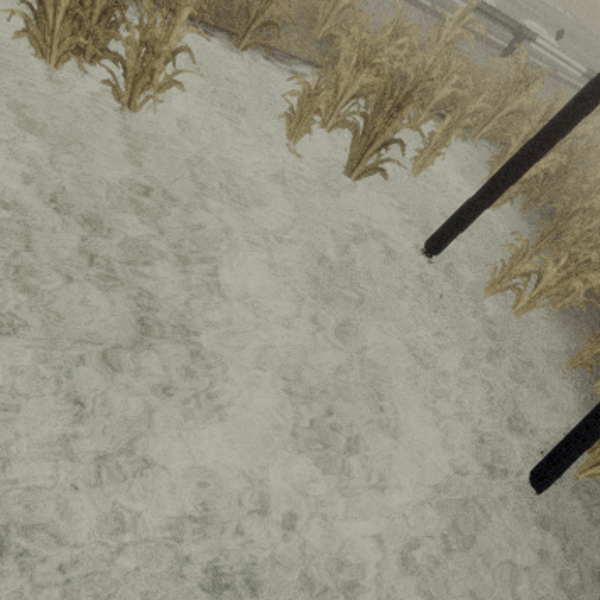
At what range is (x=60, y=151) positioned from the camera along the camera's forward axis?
21.0 ft

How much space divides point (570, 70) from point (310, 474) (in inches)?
619

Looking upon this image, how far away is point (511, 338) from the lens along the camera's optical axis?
8042 millimetres

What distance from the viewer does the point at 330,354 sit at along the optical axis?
6.28 meters

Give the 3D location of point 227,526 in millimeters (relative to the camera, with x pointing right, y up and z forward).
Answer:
(-618, -1968, 4555)

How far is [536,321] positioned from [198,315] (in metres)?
5.72

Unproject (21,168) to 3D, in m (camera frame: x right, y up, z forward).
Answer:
(-2.77, 1.27, 6.03)

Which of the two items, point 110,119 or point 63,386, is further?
point 110,119

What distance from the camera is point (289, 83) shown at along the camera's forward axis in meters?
9.49

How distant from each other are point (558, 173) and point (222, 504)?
8717 millimetres

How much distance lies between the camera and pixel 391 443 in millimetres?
5840

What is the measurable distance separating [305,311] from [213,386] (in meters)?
1.62

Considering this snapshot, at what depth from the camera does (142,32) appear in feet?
20.7

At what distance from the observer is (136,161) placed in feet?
22.4

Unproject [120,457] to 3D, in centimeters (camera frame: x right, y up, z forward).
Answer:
(-148, -134, 458)

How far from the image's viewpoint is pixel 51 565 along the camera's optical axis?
390 cm

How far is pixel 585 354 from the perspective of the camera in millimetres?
7845

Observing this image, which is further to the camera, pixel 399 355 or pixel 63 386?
pixel 399 355

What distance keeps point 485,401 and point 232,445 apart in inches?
144

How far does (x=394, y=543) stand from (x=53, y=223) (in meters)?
4.63

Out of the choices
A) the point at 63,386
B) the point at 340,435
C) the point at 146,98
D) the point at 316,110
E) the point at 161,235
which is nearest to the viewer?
the point at 63,386

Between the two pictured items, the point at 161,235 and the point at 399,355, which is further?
the point at 399,355

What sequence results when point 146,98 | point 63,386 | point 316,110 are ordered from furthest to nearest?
1. point 316,110
2. point 146,98
3. point 63,386
